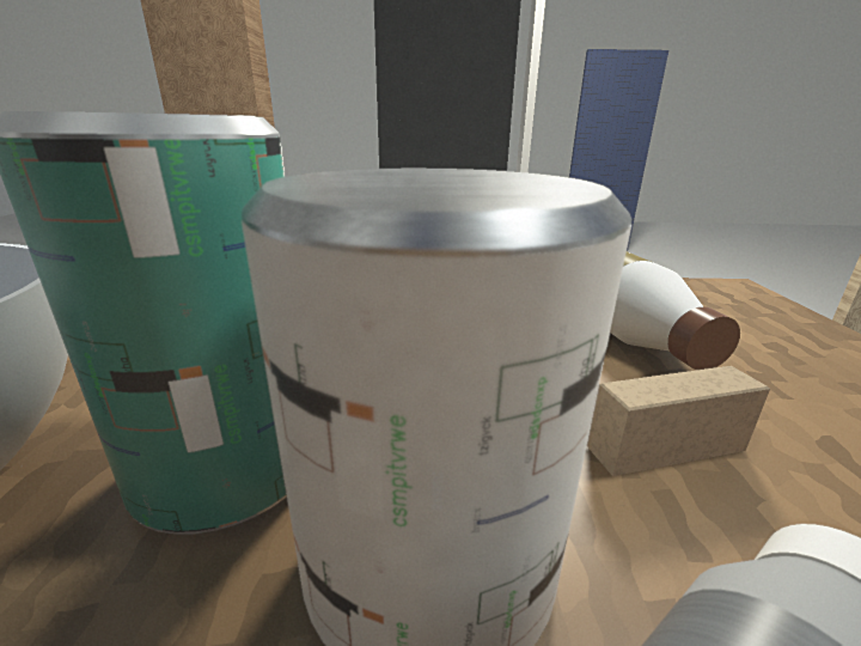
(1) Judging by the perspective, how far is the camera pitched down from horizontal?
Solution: About 24°
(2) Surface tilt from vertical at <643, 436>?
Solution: About 0°
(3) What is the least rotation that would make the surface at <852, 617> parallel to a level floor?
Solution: About 6°
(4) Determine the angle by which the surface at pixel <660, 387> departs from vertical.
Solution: About 90°
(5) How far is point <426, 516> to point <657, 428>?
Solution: About 11.9cm
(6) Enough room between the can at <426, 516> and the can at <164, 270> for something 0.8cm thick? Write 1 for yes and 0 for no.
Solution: 1
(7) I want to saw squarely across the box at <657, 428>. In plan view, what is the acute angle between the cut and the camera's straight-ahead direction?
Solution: About 14°
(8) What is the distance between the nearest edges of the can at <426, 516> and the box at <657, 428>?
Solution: About 4.0cm
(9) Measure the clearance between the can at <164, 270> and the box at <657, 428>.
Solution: About 11.0cm
